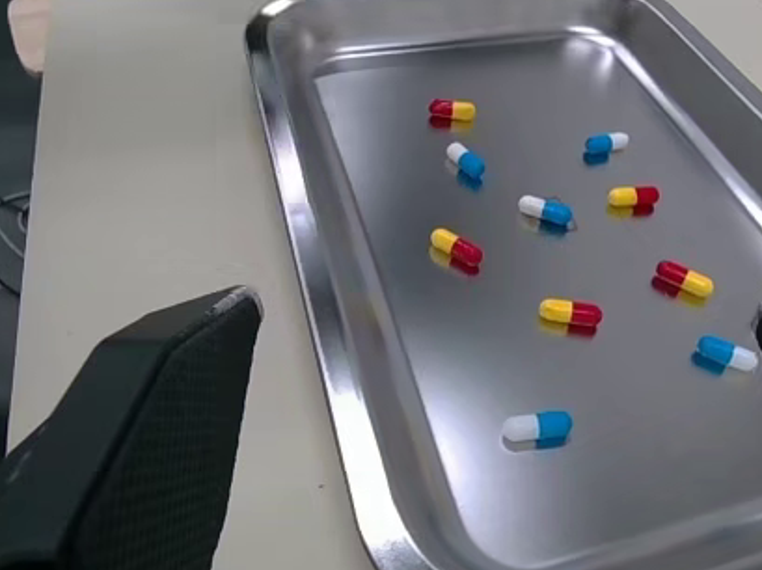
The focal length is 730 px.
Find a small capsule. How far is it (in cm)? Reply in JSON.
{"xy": [721, 351], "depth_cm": 23.2}
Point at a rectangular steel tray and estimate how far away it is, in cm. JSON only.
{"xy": [626, 541], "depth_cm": 19.3}
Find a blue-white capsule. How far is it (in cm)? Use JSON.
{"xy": [552, 211], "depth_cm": 27.3}
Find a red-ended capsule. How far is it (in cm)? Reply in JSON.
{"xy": [675, 272], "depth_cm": 25.5}
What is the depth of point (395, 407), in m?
0.215
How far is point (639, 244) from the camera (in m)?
0.274
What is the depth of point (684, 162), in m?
0.310
